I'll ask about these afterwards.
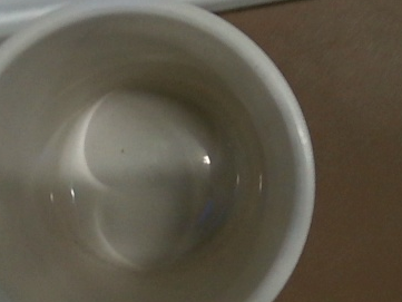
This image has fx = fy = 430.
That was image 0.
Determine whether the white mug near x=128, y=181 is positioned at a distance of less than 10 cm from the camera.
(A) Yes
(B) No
B
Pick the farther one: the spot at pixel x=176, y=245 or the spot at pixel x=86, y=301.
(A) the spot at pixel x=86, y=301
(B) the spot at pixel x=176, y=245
B
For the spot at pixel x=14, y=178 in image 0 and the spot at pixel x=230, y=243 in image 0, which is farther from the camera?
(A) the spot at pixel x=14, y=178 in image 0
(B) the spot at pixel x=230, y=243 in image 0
B
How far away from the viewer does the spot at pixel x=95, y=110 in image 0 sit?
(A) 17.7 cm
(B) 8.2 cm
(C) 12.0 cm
A
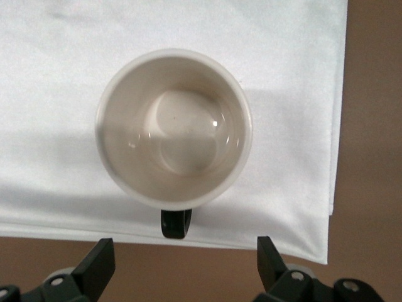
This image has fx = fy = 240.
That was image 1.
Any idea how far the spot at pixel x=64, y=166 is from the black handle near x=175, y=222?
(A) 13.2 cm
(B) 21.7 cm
A
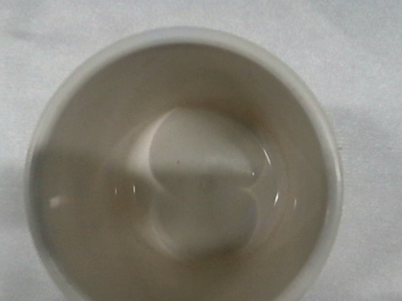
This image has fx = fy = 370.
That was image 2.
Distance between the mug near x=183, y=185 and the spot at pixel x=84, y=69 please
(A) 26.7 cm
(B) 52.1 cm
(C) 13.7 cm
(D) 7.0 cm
D
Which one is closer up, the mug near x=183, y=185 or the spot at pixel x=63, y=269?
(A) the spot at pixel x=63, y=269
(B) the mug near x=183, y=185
A
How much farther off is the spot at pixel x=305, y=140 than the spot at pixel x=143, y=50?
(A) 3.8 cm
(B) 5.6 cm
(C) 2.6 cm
C
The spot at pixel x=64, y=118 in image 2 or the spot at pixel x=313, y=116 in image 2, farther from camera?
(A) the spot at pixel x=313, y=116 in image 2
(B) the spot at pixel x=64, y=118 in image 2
A
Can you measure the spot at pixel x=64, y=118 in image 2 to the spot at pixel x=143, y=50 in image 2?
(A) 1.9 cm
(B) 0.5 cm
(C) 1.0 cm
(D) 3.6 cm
D
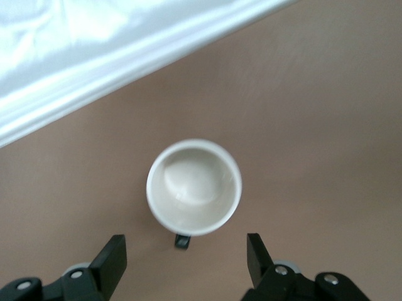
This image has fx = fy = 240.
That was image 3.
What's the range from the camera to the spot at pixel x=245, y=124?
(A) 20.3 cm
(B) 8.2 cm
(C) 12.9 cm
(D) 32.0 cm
D
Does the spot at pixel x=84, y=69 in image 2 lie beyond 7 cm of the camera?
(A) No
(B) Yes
B
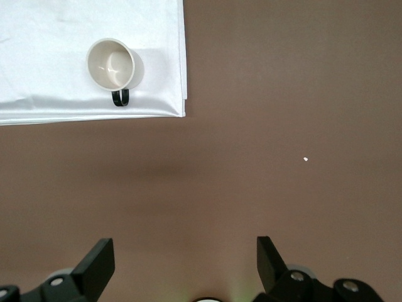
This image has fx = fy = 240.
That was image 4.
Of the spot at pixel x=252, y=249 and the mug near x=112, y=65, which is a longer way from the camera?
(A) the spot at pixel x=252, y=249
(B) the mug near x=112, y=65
A
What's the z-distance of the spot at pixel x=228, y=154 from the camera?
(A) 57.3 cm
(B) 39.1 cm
A
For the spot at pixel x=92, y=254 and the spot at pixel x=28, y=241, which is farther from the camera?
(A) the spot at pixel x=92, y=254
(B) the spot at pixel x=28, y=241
B
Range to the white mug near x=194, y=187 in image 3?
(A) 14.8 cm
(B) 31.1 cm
B
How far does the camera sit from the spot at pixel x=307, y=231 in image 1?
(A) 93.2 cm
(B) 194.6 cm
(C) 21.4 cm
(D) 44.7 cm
C
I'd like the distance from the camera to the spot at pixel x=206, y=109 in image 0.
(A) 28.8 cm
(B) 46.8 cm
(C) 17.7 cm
C
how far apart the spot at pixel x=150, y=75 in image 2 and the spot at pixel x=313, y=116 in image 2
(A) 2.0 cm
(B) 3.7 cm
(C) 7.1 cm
C
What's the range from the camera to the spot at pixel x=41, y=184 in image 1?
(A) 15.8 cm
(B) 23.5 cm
B
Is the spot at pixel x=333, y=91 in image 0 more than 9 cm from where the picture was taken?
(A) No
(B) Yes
B
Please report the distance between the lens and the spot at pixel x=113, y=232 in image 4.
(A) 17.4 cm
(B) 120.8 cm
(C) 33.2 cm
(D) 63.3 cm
D
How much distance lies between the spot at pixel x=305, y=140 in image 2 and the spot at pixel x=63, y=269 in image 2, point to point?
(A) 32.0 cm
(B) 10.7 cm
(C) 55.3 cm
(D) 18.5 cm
B
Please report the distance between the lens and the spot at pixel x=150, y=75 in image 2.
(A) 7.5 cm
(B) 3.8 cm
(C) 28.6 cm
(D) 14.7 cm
D
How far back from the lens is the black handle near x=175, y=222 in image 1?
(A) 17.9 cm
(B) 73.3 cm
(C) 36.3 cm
A
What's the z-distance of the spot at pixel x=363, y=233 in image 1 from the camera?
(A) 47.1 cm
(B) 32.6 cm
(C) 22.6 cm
C
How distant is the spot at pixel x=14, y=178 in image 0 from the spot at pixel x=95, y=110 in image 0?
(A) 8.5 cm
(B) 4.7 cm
B
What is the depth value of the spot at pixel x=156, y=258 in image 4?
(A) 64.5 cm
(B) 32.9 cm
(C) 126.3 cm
A
